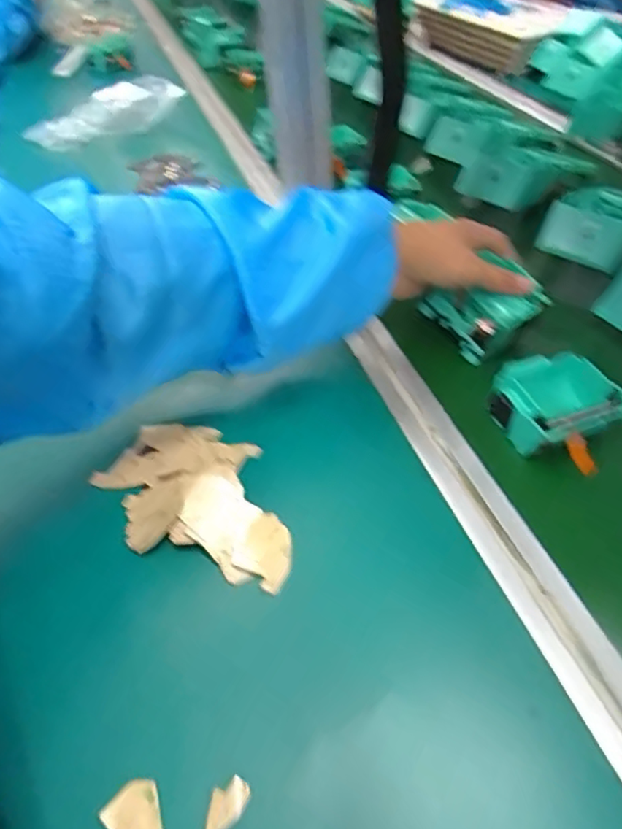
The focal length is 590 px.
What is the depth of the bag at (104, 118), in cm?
87.3
